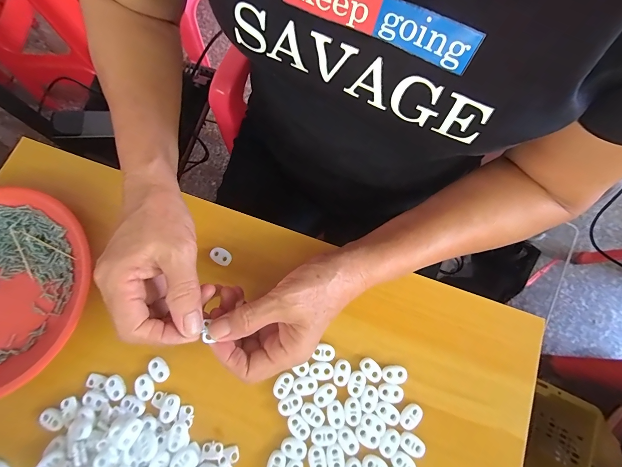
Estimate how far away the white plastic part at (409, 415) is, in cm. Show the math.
Edges: (418, 405), (403, 428)
True size ≈ 2.5 cm
Size in the image = sqrt((418 - 403)^2 + (428 - 405)^2) = 27 px
Focal length ≈ 300 px
Depth = focal length * true size / size in the image = 300 * 2.5 / 27 = 27.8 cm
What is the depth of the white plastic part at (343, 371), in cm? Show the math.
Edges: (343, 359), (340, 387)
True size ≈ 2.6 cm
Size in the image = sqrt((343 - 340)^2 + (387 - 359)^2) = 28 px
Depth = focal length * true size / size in the image = 300 * 2.6 / 28 = 27.9 cm
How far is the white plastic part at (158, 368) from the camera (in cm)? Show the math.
Edges: (151, 359), (166, 380)
True size ≈ 2.3 cm
Size in the image = sqrt((166 - 151)^2 + (380 - 359)^2) = 26 px
Depth = focal length * true size / size in the image = 300 * 2.3 / 26 = 26.5 cm
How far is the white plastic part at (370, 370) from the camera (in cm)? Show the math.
Edges: (363, 358), (379, 381)
True size ≈ 2.6 cm
Size in the image = sqrt((379 - 363)^2 + (381 - 358)^2) = 28 px
Depth = focal length * true size / size in the image = 300 * 2.6 / 28 = 27.9 cm
